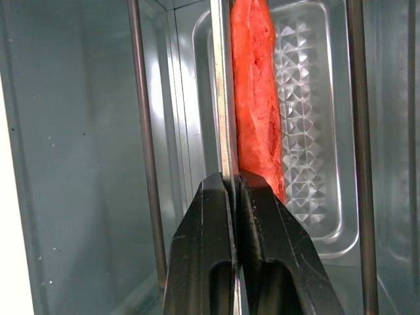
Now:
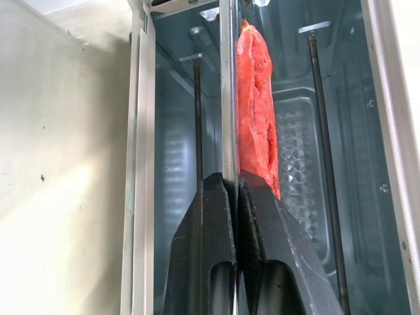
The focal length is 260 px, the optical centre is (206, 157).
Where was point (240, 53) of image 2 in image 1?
moved
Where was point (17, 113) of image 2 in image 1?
out of view
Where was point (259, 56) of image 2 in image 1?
moved
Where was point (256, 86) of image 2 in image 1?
moved
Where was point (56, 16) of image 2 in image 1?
out of view
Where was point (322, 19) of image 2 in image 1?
out of view
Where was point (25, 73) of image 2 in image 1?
out of view
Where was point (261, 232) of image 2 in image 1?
on the gripper
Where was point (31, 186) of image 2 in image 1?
out of view
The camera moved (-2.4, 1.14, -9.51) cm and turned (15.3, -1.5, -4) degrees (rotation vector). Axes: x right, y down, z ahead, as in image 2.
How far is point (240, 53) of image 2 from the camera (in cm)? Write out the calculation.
In image 1: it moved, so can't triangulate
Estimated depth ≈ 10.7 cm
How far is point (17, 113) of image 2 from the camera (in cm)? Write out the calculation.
In image 1: out of view, so can't triangulate
Estimated depth ≈ 17.5 cm
